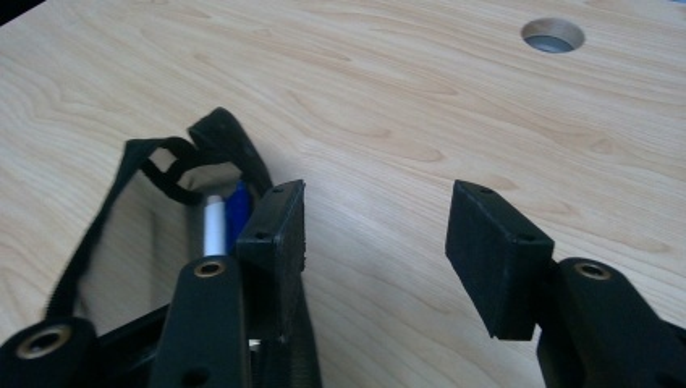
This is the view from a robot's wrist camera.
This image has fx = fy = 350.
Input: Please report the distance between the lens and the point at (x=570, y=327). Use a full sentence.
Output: In camera coordinates, the point at (x=570, y=327) has a depth of 2.4 inches.
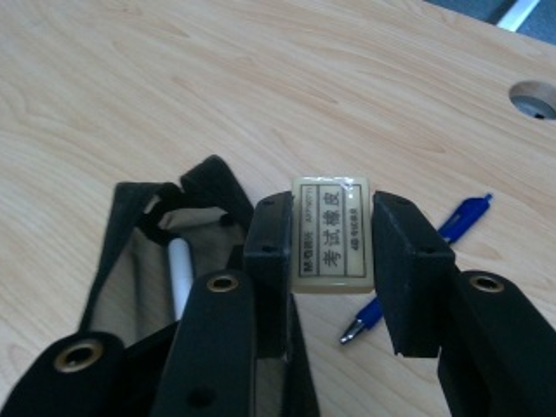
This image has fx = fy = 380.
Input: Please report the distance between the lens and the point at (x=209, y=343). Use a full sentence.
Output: In camera coordinates, the point at (x=209, y=343) has a depth of 2.3 inches.
